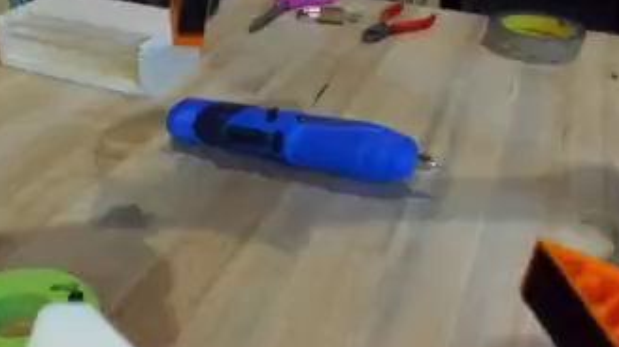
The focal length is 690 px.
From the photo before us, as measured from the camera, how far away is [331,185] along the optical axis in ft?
1.80

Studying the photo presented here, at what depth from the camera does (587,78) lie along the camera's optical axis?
79.0 centimetres

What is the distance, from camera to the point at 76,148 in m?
0.57

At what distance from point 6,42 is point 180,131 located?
10.50 inches

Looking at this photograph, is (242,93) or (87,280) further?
(242,93)

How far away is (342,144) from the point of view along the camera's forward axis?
0.54 m

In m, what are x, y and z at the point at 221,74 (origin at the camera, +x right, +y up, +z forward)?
(-0.093, 0.105, 0.727)

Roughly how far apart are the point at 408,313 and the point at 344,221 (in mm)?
102

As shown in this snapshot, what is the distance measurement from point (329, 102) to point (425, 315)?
30.4 centimetres

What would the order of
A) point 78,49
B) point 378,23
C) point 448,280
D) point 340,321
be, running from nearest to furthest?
1. point 340,321
2. point 448,280
3. point 78,49
4. point 378,23

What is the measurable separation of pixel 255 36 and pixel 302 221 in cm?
39.4

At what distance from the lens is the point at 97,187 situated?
0.52 metres

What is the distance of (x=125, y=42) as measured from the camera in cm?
66.6

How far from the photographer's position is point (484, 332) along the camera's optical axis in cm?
42.2

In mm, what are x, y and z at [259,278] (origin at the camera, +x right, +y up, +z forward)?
(-33, -68, 444)

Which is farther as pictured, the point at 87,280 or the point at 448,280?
the point at 448,280

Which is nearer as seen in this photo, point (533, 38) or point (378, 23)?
point (533, 38)

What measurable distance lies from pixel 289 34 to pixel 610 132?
1.213 feet

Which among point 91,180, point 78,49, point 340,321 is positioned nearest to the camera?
point 340,321

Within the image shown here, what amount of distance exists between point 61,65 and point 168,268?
0.35 metres

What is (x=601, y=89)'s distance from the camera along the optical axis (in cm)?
76.0

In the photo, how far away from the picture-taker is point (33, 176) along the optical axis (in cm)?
52.5

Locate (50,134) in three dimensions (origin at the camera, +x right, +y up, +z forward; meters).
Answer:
(-0.229, 0.035, 0.586)
